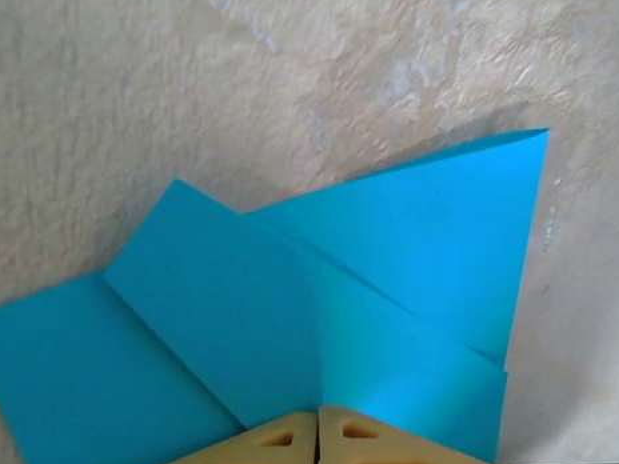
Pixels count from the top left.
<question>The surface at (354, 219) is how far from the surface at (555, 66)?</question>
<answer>56 mm.</answer>
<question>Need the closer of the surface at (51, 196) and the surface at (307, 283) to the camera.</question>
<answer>The surface at (51, 196).</answer>
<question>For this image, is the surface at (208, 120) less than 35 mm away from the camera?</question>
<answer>No.</answer>
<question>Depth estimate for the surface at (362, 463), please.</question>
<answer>70 mm.</answer>
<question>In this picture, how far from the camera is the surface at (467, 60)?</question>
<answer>87 mm.</answer>
